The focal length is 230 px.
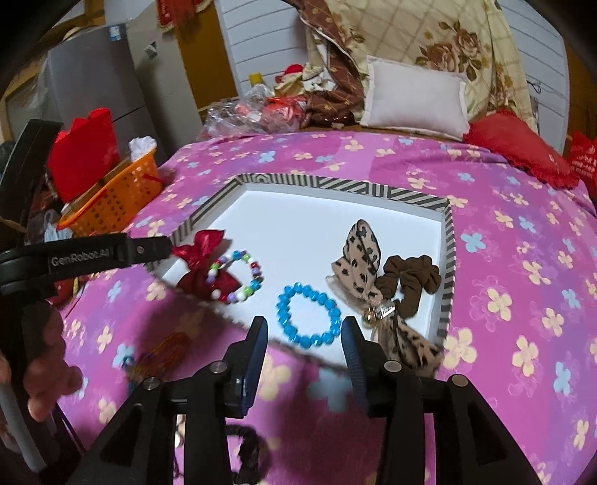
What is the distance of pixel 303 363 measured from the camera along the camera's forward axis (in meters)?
0.179

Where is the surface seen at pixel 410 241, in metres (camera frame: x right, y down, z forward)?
(0.130, -0.028, 0.247)

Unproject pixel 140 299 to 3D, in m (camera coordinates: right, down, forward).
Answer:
(-0.222, 0.048, 0.261)

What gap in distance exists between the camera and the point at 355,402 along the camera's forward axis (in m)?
0.149

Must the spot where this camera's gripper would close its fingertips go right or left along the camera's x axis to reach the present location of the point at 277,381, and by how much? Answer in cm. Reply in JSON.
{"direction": "left", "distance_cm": 2.0}

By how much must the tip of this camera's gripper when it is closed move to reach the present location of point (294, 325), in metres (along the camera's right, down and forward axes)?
(-0.006, 0.018, 0.074)

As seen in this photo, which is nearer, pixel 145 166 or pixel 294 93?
pixel 145 166

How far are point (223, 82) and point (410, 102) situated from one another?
99.1 centimetres

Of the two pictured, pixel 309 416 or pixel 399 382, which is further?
pixel 309 416

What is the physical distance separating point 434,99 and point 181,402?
37.91 inches

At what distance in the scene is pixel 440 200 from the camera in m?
0.239

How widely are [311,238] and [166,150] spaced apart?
1778 millimetres

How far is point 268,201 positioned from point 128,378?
1.045ft

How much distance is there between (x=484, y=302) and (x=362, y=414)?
164 millimetres

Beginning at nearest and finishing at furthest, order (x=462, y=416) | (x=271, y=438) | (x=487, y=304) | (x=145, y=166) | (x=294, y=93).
1. (x=462, y=416)
2. (x=271, y=438)
3. (x=487, y=304)
4. (x=145, y=166)
5. (x=294, y=93)

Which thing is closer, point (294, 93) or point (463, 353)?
point (463, 353)

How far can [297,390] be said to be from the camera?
16.4cm

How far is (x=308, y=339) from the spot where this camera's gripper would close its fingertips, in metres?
0.064

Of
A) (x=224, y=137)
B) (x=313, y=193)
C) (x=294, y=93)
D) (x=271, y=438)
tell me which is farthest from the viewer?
(x=294, y=93)

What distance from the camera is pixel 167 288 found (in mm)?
266

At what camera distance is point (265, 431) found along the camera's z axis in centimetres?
14.3

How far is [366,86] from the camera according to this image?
0.686 metres

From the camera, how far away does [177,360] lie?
19.5 centimetres

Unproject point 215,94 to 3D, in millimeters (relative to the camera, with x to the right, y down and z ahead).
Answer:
(-491, -993, 1002)

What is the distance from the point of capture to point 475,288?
0.624 feet

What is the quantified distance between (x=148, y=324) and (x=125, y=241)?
0.184m

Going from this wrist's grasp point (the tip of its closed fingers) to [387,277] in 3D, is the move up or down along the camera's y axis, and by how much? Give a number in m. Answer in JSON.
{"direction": "up", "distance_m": 0.026}
